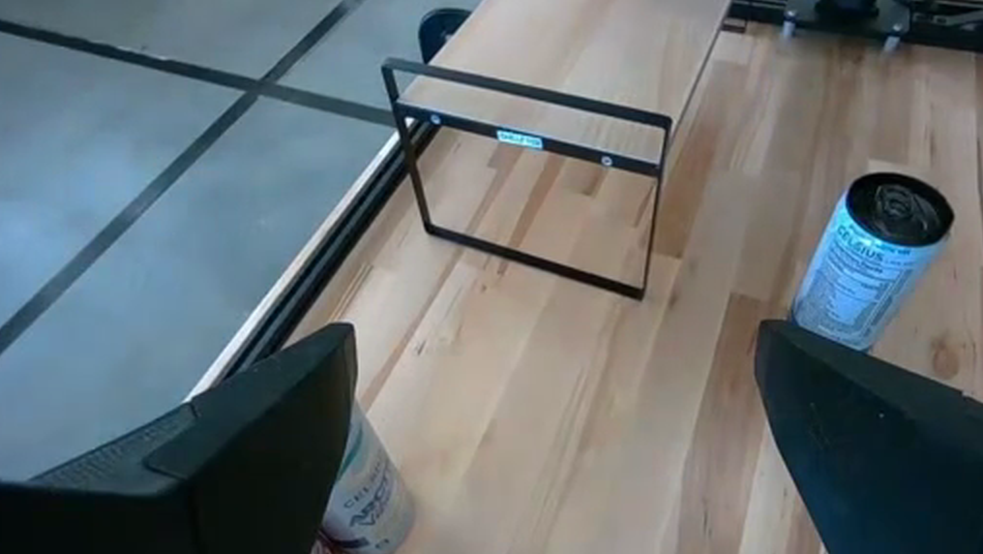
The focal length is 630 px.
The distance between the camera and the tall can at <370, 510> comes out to 35 centimetres.
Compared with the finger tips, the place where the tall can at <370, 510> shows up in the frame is lower.
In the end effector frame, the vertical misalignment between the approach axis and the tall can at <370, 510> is 20 centimetres down.
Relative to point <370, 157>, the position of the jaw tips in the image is lower.
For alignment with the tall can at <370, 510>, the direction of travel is left.
